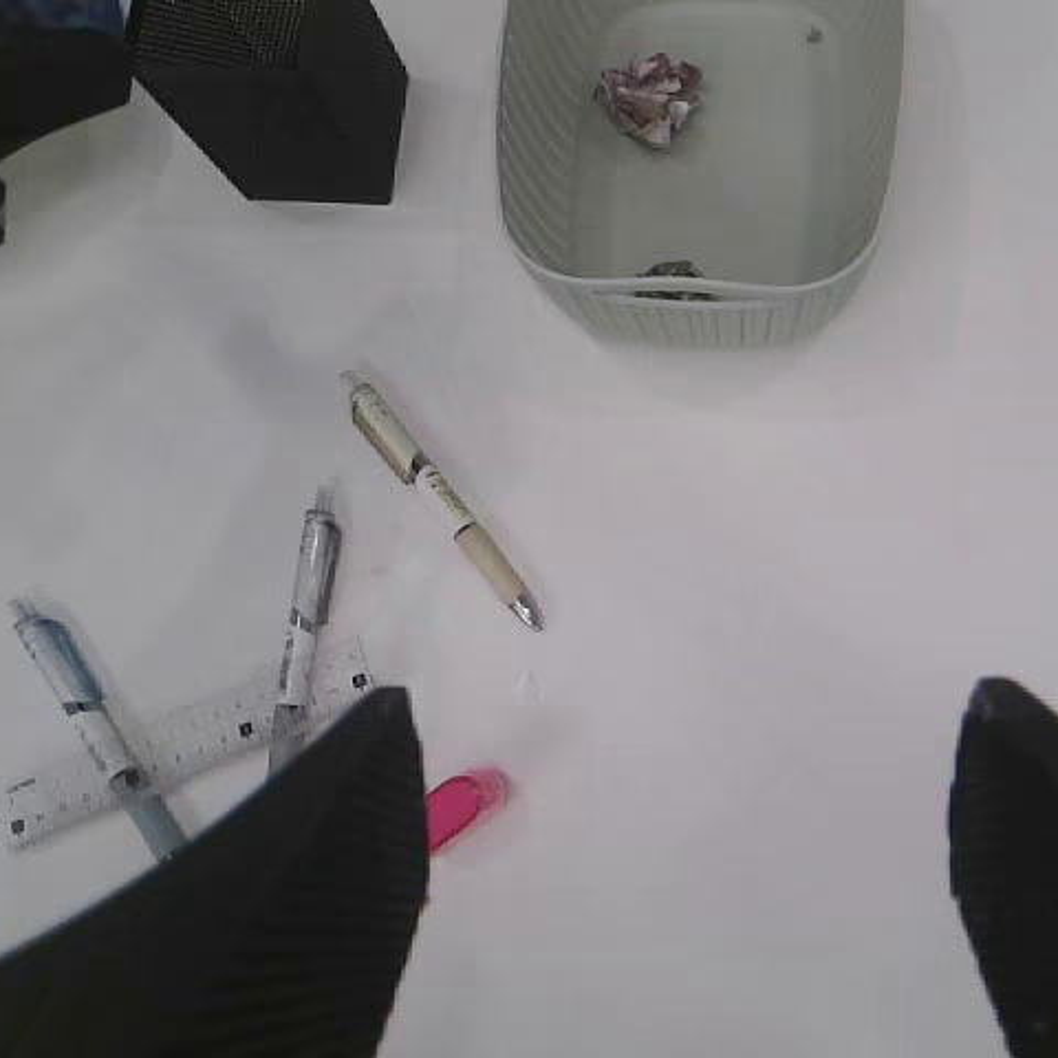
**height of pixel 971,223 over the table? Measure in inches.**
0.0

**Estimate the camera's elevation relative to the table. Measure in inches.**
18.1

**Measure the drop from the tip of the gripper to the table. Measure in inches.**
13.2

